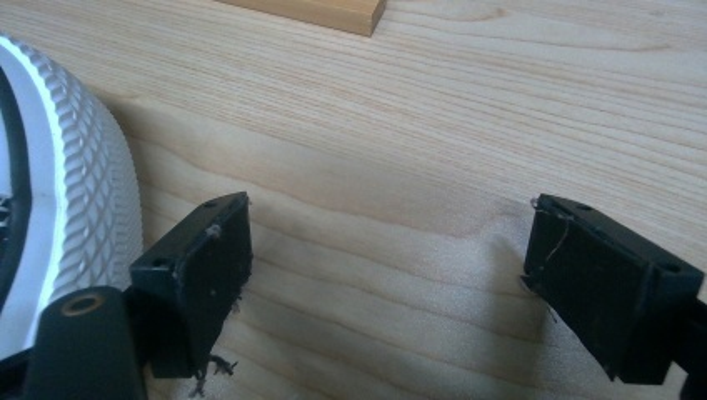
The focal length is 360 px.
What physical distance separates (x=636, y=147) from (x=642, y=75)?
36 millimetres

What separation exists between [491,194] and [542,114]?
4.1 centimetres

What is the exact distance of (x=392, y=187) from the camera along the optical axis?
11.5cm

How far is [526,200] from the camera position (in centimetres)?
11.2

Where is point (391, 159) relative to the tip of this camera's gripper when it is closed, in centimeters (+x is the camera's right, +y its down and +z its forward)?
(0.4, -2.0, 0.7)

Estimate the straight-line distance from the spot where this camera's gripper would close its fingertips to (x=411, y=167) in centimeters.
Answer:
2.1

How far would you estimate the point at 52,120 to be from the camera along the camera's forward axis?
82 millimetres

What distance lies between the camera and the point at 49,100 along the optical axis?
0.084 meters

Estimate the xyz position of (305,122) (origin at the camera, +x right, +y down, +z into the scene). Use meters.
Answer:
(-0.016, -0.027, 0.127)

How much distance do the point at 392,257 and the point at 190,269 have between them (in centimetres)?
5.8

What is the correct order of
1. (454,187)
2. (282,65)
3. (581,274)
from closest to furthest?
(581,274), (454,187), (282,65)

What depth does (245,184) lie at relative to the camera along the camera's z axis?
0.116m

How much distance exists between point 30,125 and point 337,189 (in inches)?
3.00

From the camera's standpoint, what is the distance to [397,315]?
0.318ft

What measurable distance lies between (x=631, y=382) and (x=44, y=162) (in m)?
0.123

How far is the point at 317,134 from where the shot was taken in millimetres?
125

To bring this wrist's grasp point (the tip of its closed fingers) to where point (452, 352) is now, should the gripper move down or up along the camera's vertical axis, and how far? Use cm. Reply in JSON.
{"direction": "down", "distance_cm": 3.3}

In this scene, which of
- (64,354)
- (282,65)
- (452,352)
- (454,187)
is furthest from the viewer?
(282,65)

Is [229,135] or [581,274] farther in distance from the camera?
[229,135]

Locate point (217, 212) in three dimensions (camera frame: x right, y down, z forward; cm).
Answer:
(-2.9, 0.3, 7.7)

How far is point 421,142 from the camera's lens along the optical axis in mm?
123

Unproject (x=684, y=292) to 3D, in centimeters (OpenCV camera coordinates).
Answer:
(5.4, 1.5, 5.8)

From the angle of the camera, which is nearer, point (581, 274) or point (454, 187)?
point (581, 274)

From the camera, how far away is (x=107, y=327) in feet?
0.166

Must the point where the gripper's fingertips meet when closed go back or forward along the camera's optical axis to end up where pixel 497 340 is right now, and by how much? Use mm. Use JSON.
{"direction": "back", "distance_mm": 19}

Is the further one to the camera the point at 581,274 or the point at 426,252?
the point at 426,252
